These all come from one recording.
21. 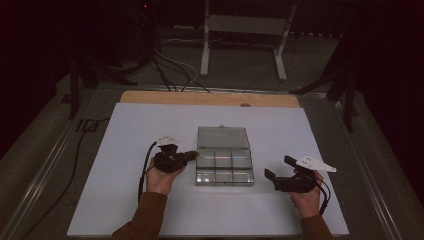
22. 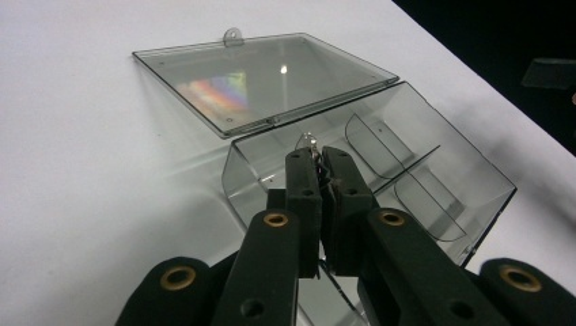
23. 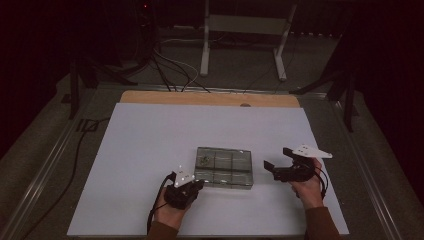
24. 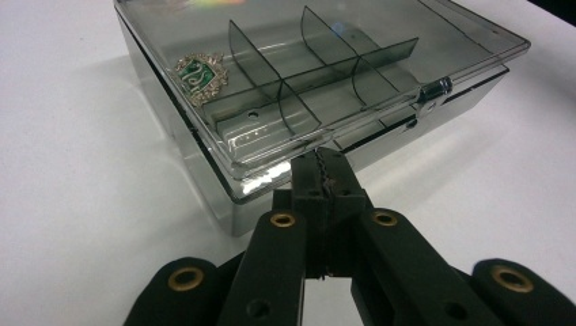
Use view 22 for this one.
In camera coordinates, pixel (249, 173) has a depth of 5.7 inches.
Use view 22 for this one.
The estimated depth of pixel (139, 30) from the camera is 9.4 inches.
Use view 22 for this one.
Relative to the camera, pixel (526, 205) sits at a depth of 11.7 inches.
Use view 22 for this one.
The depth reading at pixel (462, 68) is 17.8 inches.
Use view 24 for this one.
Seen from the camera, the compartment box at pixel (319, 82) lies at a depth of 7.4 inches.
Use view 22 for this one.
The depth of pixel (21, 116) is 6.5 inches.
